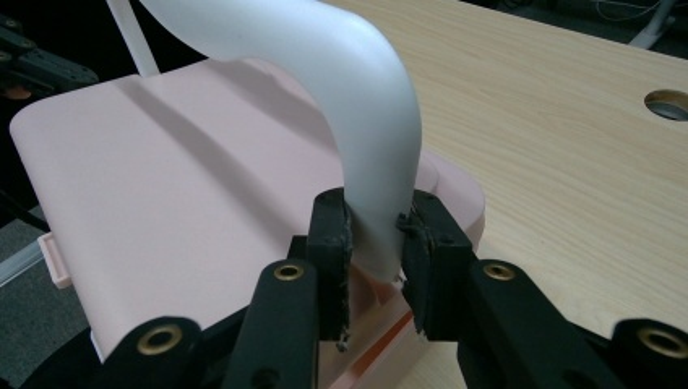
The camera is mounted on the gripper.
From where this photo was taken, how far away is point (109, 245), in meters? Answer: 0.11 m.
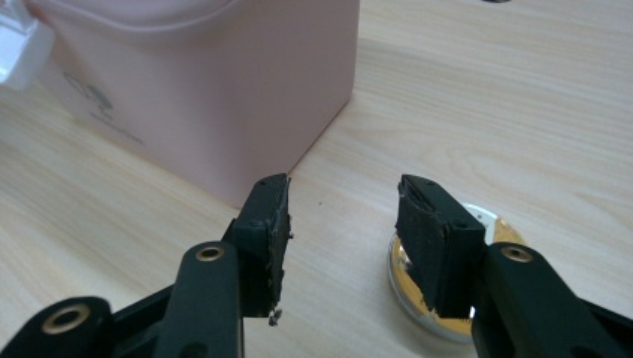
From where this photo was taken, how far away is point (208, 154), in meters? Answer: 0.17 m.
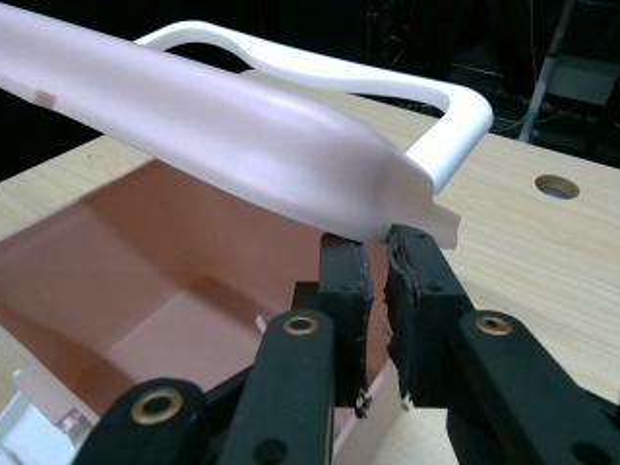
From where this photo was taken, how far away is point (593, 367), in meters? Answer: 0.31 m.
